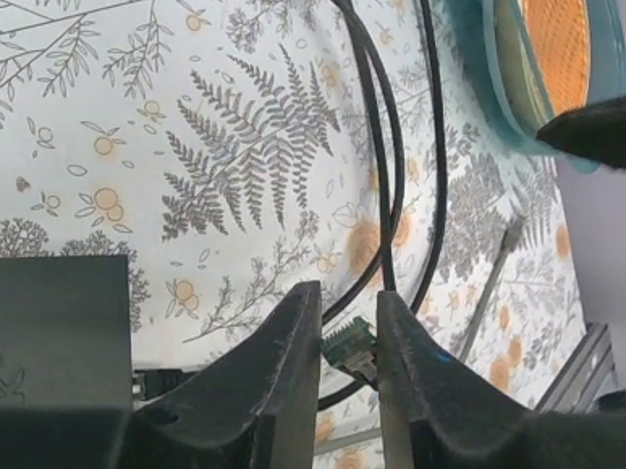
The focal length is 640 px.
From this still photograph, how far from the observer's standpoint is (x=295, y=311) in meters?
0.124

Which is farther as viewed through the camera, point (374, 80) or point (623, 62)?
point (623, 62)

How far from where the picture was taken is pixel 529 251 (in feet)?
2.087

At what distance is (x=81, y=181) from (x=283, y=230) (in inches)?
4.97

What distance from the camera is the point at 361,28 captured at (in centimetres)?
44.1

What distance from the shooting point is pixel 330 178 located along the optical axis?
0.409 meters

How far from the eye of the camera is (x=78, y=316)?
0.828 ft

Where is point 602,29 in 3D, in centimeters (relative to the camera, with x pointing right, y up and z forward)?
(31.2, 22.1, 65.9)

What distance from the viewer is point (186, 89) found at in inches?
12.94

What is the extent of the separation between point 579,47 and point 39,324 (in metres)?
0.602

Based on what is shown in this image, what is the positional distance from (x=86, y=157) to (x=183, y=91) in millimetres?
66

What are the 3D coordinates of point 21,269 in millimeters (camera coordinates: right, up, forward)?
(-106, -13, 238)

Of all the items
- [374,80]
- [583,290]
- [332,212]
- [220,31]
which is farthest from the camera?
[583,290]

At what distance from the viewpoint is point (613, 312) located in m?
0.778

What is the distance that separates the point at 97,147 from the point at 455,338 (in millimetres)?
333

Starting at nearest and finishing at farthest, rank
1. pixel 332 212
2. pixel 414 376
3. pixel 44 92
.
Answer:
pixel 414 376
pixel 44 92
pixel 332 212

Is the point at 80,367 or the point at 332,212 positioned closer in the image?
the point at 80,367

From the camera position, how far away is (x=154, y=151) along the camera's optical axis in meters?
0.312

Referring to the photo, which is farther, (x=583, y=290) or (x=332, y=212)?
(x=583, y=290)

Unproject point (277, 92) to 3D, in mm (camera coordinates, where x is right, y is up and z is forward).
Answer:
(-21, 84, 377)

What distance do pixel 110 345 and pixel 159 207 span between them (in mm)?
77

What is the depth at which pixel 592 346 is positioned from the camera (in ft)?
2.467

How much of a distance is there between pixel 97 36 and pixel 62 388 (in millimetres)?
156
